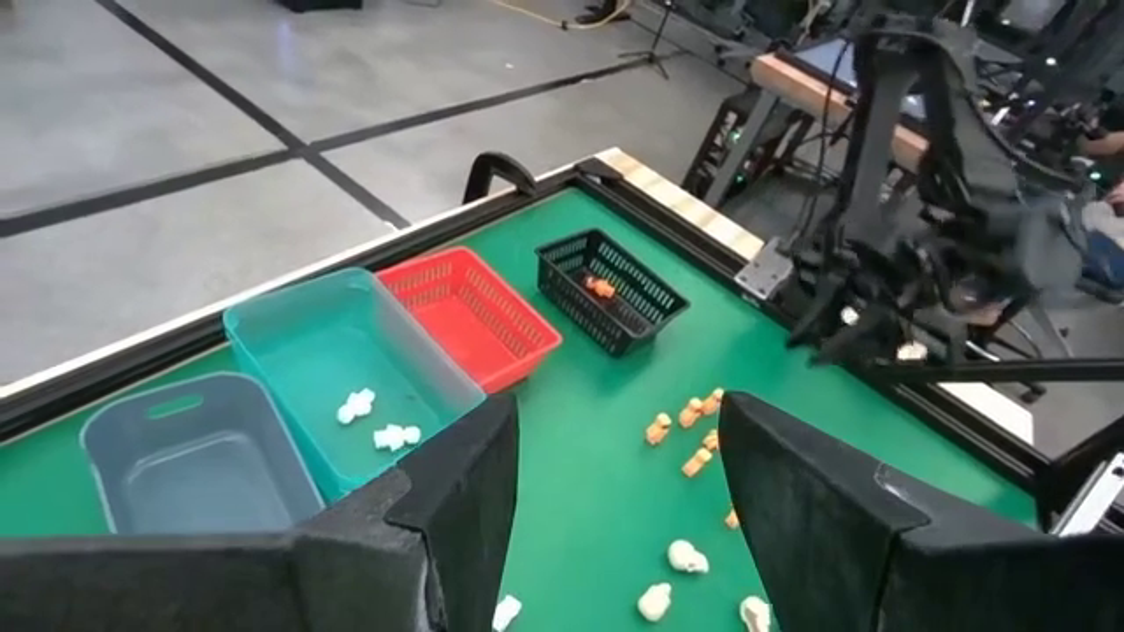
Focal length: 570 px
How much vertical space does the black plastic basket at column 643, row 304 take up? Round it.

5 centimeters

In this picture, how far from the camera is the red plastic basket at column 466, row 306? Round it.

59 centimeters

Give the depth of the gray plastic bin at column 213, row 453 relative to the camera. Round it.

41 centimeters

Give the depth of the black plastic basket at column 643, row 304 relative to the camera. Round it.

68 centimeters

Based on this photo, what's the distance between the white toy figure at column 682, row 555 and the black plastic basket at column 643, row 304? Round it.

30 centimeters

